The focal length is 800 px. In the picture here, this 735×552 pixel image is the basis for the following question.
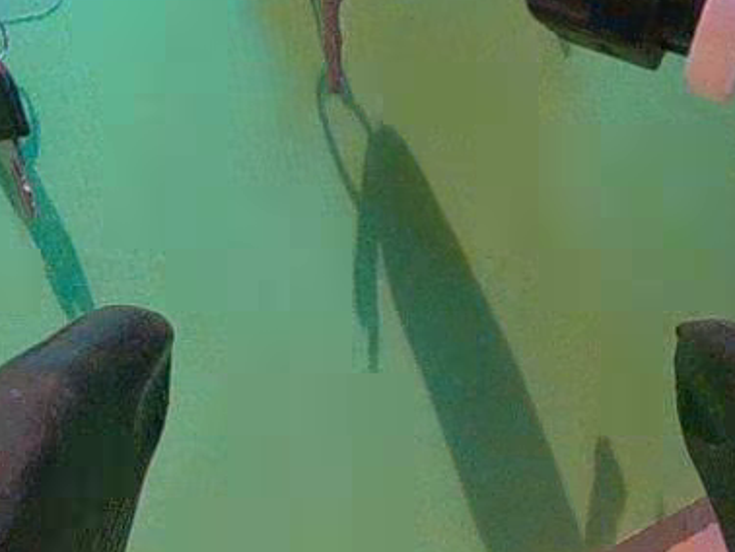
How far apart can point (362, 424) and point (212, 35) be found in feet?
0.50

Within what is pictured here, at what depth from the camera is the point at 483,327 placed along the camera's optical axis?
31.6 cm

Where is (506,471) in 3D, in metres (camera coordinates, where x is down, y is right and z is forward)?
(0.085, 0.061, 0.346)

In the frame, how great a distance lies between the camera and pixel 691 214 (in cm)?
35.0

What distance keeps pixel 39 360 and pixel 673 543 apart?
415mm

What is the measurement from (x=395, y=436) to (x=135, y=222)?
13.4 cm

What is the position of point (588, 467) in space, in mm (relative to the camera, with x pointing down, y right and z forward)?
(89, 103, 370)

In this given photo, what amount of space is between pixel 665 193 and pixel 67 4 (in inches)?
9.70

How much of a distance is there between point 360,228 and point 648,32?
14.0 cm

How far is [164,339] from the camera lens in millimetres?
100

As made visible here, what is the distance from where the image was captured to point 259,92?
25.0 centimetres

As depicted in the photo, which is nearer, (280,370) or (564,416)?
(280,370)

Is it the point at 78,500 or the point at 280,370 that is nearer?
the point at 78,500

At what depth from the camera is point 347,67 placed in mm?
261

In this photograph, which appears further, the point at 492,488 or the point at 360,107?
the point at 492,488

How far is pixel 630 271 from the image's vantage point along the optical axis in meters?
0.34

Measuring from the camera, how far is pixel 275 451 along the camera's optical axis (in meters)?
0.29

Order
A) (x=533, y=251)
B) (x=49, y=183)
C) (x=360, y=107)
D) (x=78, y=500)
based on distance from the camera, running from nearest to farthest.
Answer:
(x=78, y=500) → (x=49, y=183) → (x=360, y=107) → (x=533, y=251)

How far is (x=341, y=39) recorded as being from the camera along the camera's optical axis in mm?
257

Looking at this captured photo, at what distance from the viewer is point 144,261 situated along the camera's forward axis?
0.25 metres

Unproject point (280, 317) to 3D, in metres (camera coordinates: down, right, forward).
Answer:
(0.015, -0.030, 0.275)

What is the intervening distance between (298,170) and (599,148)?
0.13m

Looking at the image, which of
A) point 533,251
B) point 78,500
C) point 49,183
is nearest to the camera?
point 78,500
